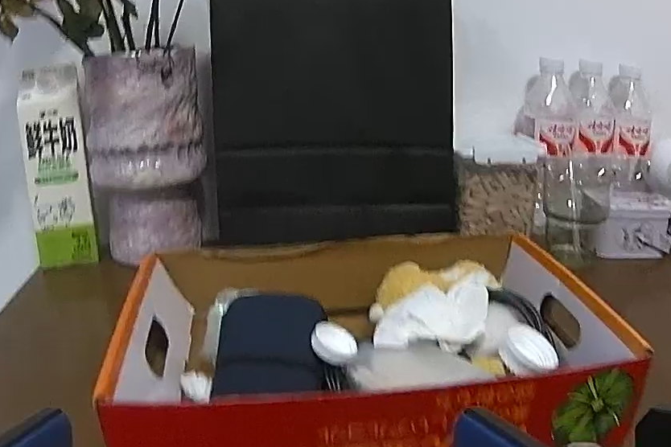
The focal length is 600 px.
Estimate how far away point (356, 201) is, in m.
0.639
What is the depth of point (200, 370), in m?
0.449
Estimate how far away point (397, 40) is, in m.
0.575
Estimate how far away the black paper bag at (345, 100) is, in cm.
62.7
